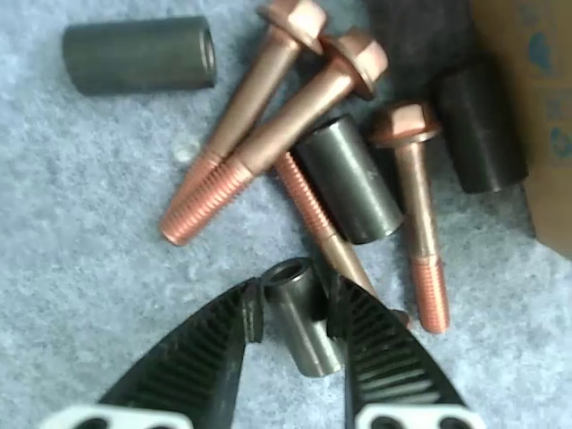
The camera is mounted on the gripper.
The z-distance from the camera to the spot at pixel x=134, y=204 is 12.1 cm.
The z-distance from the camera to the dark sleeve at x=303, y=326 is 11.5 cm.
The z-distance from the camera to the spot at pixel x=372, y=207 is 10.8 cm.
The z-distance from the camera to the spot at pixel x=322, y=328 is 11.7 cm.
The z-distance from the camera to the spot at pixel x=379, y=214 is 10.9 cm.
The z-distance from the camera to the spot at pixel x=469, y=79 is 10.1 cm.
